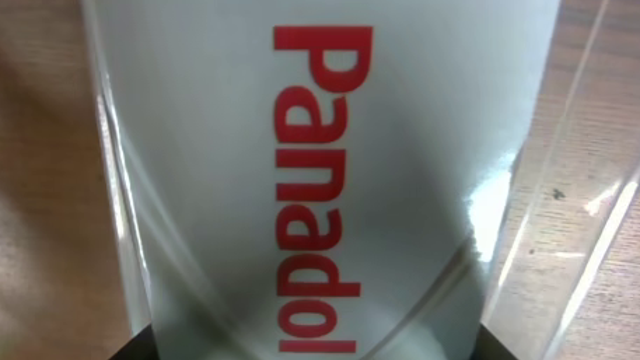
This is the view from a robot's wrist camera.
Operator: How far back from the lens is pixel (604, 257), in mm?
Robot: 246 millimeters
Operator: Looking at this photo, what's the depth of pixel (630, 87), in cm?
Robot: 20.3 centimeters
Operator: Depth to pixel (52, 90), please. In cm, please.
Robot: 21.3 centimeters
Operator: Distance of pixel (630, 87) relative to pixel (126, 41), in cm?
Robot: 22.1 centimeters
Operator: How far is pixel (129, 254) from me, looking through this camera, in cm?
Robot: 26.0 centimeters
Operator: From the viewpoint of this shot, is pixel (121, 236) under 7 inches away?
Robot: no
